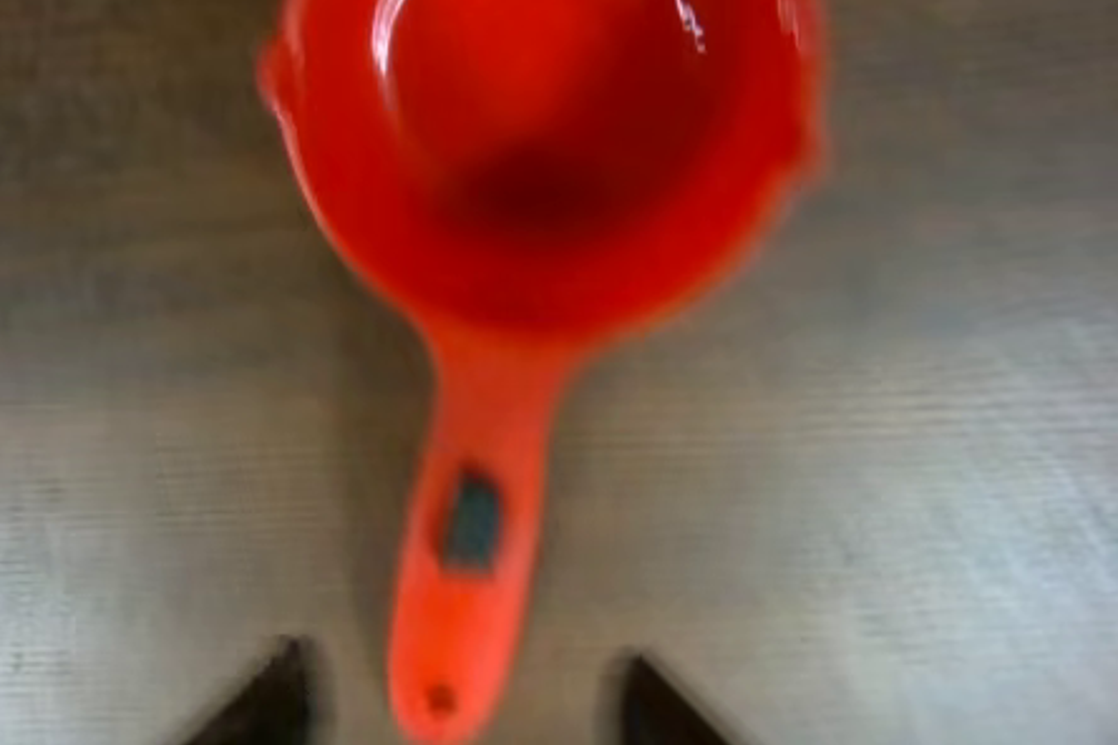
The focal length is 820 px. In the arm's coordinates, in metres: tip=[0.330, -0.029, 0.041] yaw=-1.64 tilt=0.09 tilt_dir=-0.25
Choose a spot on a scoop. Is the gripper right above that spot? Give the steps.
Scoop: at (542, 101)
Where the gripper would land: (470, 552)
Gap right in the picture: about 0.011 m
Gap up in the picture: about 0.064 m
Picture right, in the arm's axes = (cos(yaw), sin(yaw)) = (cos(-1.64), sin(-1.64)) = (-0.069, -0.998)
Picture up, in the arm's axes = (-sin(yaw), cos(yaw)) = (0.998, -0.069)
Move = gap right * picture right + gap up * picture up = 0.011 * (-0.069, -0.998) + 0.064 * (0.998, -0.069) = (0.063, -0.015) m
Goal = tip + move = (0.330, -0.029) + (0.063, -0.015) = (0.393, -0.044) m
Length of the move = sqrt(0.063^2 + (-0.015)^2) = 0.065 m
Lined up (within 0.02 m)? 0.065 >= 0.02, so no
